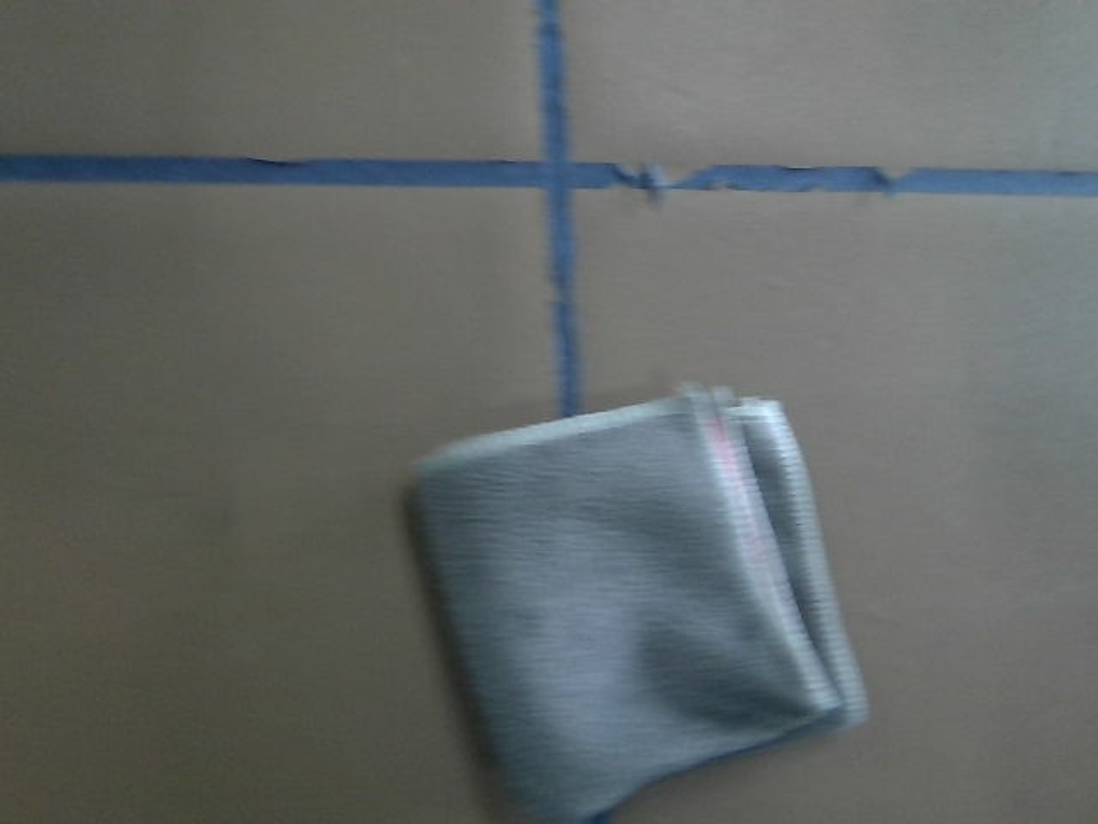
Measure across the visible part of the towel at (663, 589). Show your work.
Real span: about 13.6 cm
Opposite edges: (459, 650), (821, 543)
Apparent span = sqrt((821 - 459)^2 + (650 - 543)^2) = 377 px
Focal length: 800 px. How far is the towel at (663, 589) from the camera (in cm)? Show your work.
Distance = focal length * real span / apparent span = 800 * 13.6 / 377 = 28.9 cm
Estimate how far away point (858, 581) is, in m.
0.292
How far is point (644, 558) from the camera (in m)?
0.283
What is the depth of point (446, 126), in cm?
29.7
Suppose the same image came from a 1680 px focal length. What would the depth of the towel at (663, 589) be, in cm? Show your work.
Distance = focal length * real span / apparent span = 1680 * 13.6 / 377 = 60.6 cm
